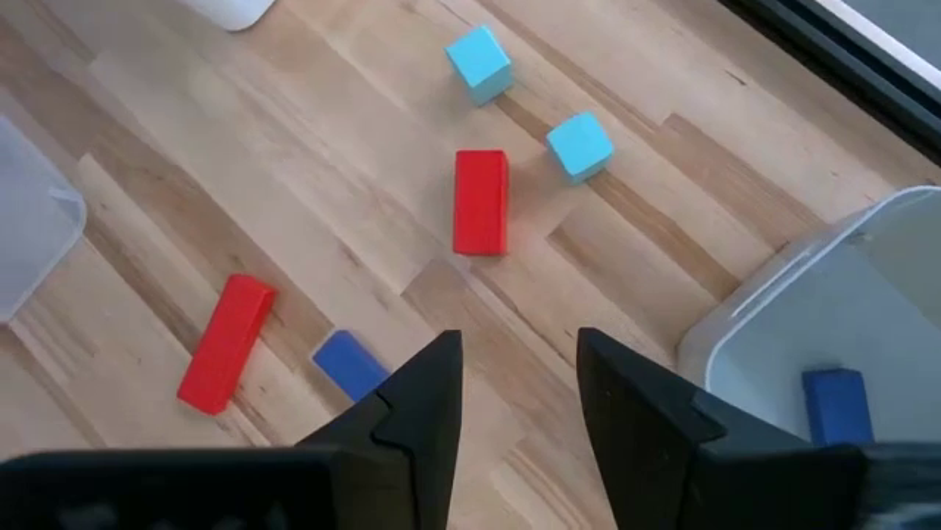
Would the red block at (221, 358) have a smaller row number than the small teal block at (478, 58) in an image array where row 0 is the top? No
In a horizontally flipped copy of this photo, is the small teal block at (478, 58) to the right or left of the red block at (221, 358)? Left
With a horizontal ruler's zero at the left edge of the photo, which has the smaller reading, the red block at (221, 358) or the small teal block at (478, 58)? The red block
